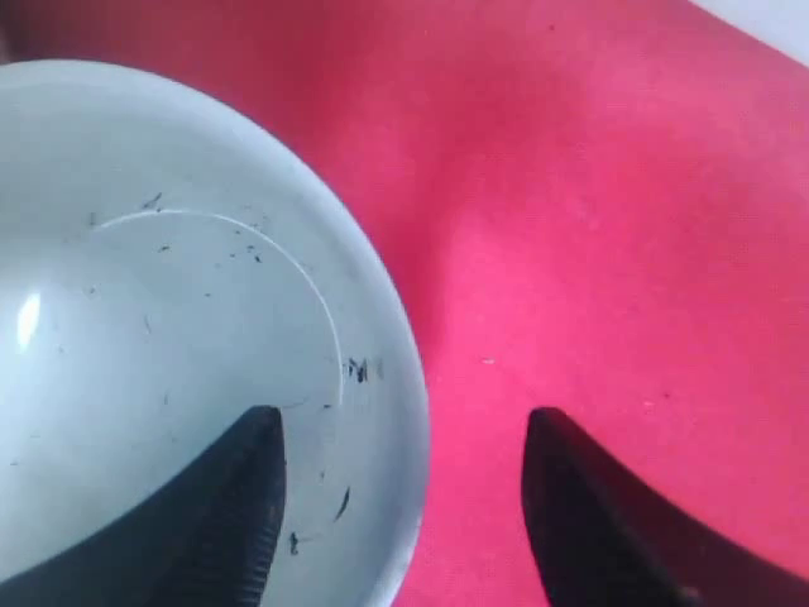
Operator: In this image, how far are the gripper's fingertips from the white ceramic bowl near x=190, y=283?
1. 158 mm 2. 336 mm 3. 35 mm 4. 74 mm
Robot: 4
